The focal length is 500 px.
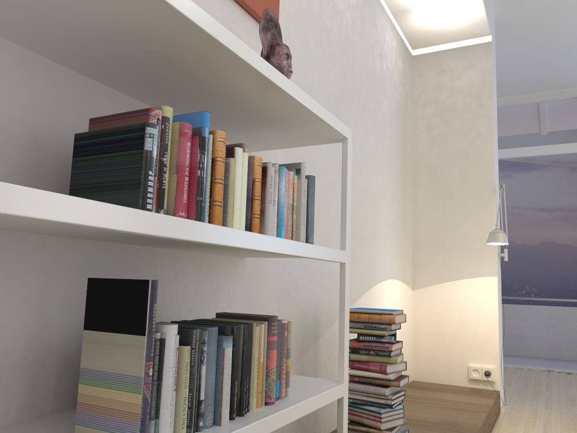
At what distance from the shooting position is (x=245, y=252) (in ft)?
5.54

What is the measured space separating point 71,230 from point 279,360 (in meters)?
0.71

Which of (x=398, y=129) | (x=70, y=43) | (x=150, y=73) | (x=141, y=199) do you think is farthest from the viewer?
(x=398, y=129)

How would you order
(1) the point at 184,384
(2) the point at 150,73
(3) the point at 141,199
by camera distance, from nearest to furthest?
(3) the point at 141,199, (1) the point at 184,384, (2) the point at 150,73

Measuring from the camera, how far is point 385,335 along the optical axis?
2385mm

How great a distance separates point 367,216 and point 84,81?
93.8 inches

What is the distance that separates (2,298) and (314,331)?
173 cm

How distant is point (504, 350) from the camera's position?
7421 mm

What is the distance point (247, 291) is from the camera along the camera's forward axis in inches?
81.2

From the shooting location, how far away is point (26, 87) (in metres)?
1.21

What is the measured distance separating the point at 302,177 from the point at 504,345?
689 centimetres

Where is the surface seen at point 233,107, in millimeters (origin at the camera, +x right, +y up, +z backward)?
(-173, 344, -1576)

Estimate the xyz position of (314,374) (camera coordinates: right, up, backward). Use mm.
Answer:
(134, -824, -2604)

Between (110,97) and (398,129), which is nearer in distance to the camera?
(110,97)

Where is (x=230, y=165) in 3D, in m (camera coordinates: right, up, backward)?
(-0.15, 0.13, -1.29)

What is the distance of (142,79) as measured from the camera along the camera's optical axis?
1381mm

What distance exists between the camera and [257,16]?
216 cm

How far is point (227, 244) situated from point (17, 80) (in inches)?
25.3

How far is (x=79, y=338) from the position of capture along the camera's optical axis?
132 centimetres

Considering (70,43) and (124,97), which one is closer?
(70,43)

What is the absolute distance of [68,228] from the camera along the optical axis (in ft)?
3.48

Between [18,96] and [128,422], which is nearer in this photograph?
[128,422]

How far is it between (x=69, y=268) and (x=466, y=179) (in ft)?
12.5
